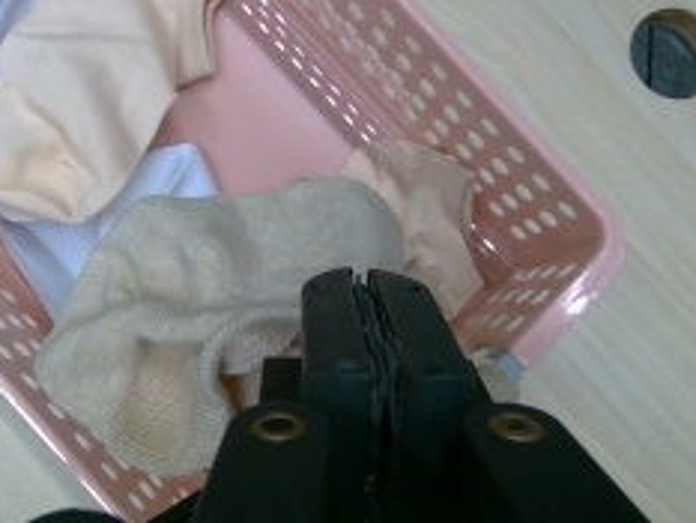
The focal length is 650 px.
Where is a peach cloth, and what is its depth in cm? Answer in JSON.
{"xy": [109, 46], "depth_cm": 29.2}
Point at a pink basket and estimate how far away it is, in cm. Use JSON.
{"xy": [342, 73], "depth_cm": 32.1}
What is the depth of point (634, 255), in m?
0.33
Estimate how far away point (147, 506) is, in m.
0.25
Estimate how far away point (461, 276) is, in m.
0.31
